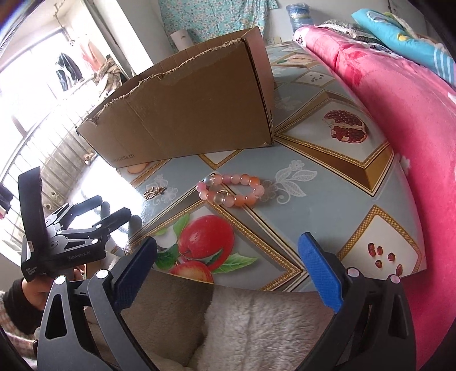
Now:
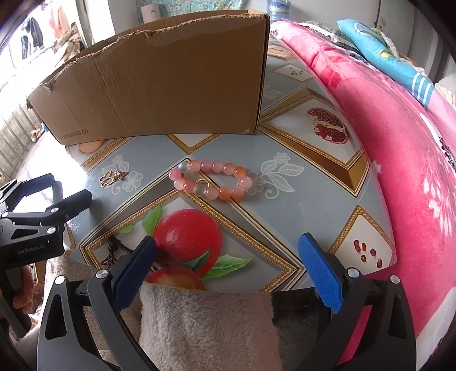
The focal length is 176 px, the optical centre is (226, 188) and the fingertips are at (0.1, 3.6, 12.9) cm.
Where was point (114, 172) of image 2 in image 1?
[155, 188]
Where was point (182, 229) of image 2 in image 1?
[203, 231]
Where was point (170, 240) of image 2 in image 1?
[193, 240]
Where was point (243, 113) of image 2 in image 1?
[256, 129]
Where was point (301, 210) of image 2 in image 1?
[310, 213]
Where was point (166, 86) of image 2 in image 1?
[187, 115]
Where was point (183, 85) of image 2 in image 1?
[199, 113]
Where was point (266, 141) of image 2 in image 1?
[282, 151]
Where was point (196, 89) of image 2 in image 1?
[211, 115]
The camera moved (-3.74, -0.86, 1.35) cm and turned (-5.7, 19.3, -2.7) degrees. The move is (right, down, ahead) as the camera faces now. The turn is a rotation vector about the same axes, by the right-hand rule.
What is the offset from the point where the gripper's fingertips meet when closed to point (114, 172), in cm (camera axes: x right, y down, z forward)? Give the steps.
In image 1: (155, 188)
Lens distortion: too large to triangulate
Estimated depth: about 15.0 cm
Right of the camera: about -11.3 cm
Down from the camera: about -1.7 cm
Offset = (right, down, depth) - fingertips = (-11.3, -1.7, 15.0) - (0.1, 3.6, 12.9) = (-11.4, -5.3, 2.1) cm
Between the fingers? no
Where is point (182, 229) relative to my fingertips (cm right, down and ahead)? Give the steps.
In image 1: (203, 231)
Lens distortion: small
With the camera's turn undone = (203, 231) rotated by (5.7, -19.3, 2.7) degrees = (137, 214)
Disparity in x = 137 - 182 = -45 px
Pixels from centre = 137 - 226 = -89 px
Depth = (focal length * move right - pixels from centre * move ahead) / disparity = (176 * (-3.74) - (-89) * 1.35) / (-45) = (-658.24 - (-120.15)) / (-45) = -538.09 / (-45) = 12.0 cm
Right of the camera = (x - centre x) * depth / focal length = (182 - 226) * 12.0 / 176 = -3.0 cm
Down from the camera = (y - centre y) * depth / focal length = (229 - 188) * 12.0 / 176 = 2.8 cm
Offset = (right, down, depth) - fingertips = (-3.0, 2.8, 12.0) - (0.1, 3.6, 12.9) = (-3.1, -0.8, -0.9) cm
Between the fingers? maybe
